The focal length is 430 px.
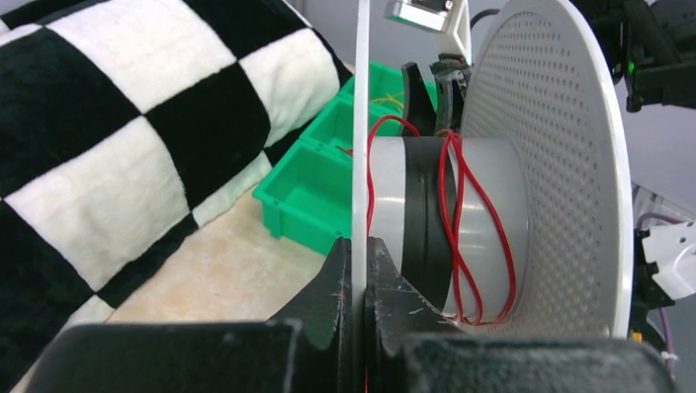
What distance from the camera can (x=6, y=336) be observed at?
15.70 inches

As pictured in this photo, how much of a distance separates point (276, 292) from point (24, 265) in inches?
10.37

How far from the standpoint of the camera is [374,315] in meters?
0.087

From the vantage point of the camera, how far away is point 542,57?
14.6 centimetres

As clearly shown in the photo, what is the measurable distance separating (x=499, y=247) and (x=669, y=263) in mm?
382

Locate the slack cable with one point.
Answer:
[451,203]

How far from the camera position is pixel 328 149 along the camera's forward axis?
0.610 metres

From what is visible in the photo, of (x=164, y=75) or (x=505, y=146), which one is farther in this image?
(x=164, y=75)

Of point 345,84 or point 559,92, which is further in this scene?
point 345,84

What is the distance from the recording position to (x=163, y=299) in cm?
53.0

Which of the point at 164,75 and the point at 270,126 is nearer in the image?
the point at 164,75

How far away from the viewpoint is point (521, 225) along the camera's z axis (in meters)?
0.156

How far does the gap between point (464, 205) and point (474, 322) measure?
0.160 feet

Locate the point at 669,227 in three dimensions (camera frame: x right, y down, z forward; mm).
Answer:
(343, 33, 440)

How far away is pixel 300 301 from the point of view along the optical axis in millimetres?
95

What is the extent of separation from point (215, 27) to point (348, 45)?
434 mm

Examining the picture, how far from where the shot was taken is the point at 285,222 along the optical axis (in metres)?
0.568

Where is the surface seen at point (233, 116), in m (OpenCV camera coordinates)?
(-0.148, -0.105, 0.560)

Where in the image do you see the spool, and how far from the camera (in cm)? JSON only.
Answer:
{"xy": [548, 153], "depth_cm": 14.2}
